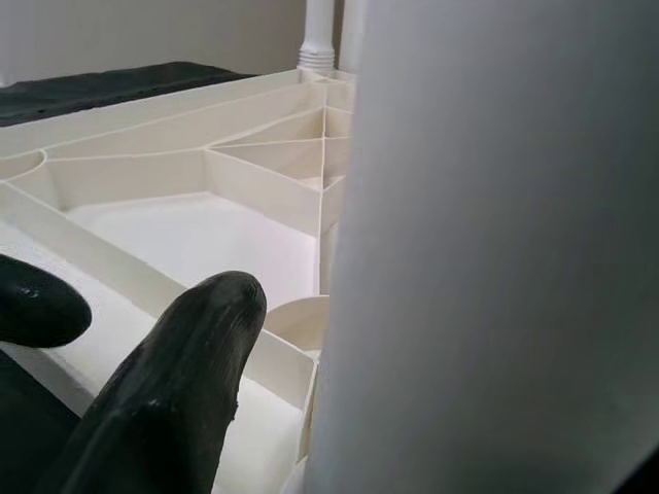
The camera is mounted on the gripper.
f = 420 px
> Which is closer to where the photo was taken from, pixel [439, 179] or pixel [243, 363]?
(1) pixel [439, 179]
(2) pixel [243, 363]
(1) pixel [439, 179]
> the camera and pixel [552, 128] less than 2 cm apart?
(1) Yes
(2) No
(2) No
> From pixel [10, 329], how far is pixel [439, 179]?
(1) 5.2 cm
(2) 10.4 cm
(2) 10.4 cm
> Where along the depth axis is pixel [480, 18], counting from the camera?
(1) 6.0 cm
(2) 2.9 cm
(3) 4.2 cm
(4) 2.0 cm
(3) 4.2 cm
